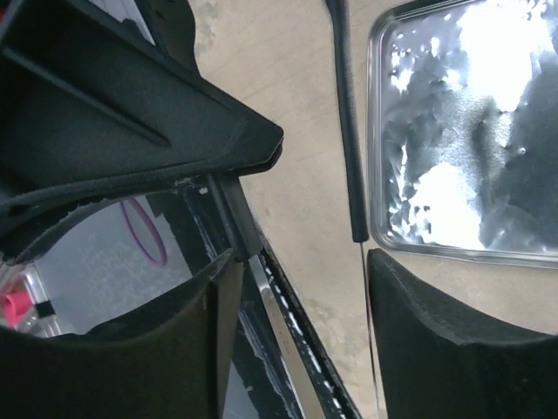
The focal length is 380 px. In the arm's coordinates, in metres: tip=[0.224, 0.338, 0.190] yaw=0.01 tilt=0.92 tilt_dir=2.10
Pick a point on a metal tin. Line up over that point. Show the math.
Metal tin: pixel (521, 86)
Spot straight below the gripper: (430, 210)
Offset right in the image ≈ 0.058 m
Offset up in the image ≈ 0.085 m
Image right, in the arm's axes = (cos(yaw), sin(yaw)) = (cos(0.01), sin(0.01)) = (1.000, 0.010)
Image up, in the arm's axes = (-sin(yaw), cos(yaw)) = (-0.010, 1.000)
Move = offset right × image right + offset up × image up = 0.058 × (1.000, 0.010) + 0.085 × (-0.010, 1.000) = (0.057, 0.086) m
Target = tip + move = (0.224, 0.338) + (0.057, 0.086) = (0.281, 0.424) m
Distance to move = √(0.057² + 0.086²) = 0.103 m
Already lined up (within 0.02 m)? 0.103 ≥ 0.02, so no
